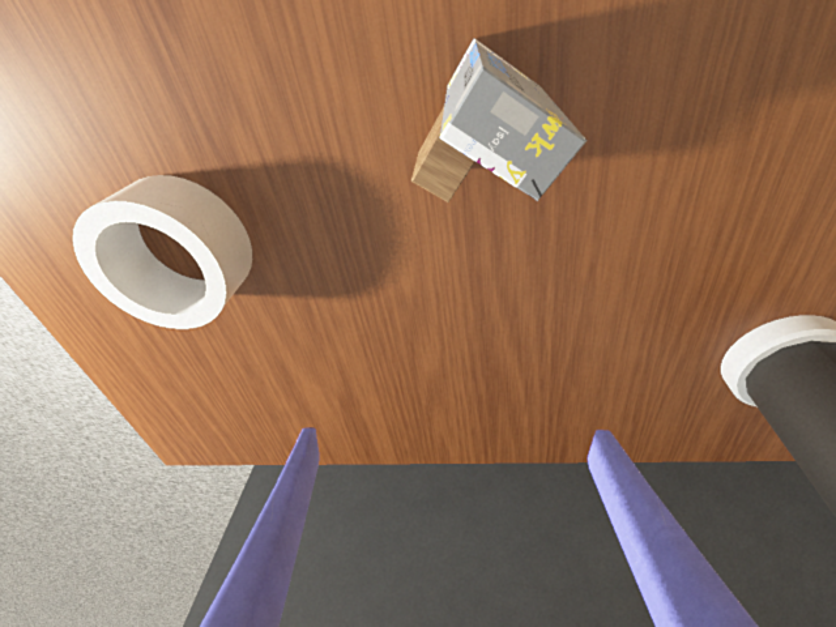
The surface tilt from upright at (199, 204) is 0 degrees.
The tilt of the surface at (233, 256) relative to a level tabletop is 90 degrees.
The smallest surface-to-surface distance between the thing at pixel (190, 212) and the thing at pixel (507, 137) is 179mm.
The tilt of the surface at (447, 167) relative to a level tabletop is 0 degrees.
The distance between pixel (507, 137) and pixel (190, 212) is 223mm.
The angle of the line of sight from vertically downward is 38 degrees.
